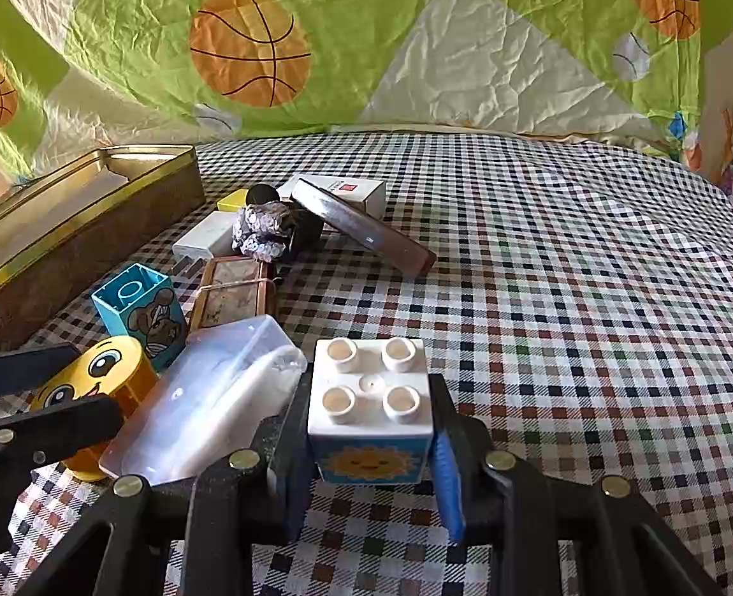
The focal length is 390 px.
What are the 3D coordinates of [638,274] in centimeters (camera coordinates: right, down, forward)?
(18.5, -1.5, 22.0)

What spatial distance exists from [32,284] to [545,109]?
546mm

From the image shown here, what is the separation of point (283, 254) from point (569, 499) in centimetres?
17.4

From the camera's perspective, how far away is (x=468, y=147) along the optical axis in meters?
0.413

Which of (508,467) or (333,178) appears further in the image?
(333,178)

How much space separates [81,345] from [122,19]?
45.0 cm

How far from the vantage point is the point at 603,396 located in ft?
0.489

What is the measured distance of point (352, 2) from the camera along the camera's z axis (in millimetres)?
351

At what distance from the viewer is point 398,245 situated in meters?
0.213

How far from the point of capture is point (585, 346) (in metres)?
0.174

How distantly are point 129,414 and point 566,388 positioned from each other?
181 millimetres

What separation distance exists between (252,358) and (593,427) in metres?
0.141

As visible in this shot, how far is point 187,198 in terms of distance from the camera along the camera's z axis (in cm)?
30.7

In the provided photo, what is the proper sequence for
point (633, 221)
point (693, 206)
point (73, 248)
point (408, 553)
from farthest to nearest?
1. point (693, 206)
2. point (633, 221)
3. point (73, 248)
4. point (408, 553)

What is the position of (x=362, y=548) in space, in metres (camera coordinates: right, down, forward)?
(-0.001, 0.082, 0.109)

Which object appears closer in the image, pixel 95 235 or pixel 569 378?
pixel 569 378

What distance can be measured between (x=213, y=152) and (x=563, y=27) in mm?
468

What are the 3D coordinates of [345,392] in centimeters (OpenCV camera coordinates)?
(-0.5, 2.3, 9.5)

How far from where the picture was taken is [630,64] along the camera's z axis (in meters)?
0.352

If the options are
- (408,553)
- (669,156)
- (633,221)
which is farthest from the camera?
(669,156)

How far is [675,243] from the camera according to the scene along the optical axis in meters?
0.247

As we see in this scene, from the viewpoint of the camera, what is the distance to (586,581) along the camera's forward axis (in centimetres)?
5.3

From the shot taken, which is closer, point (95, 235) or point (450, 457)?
point (450, 457)
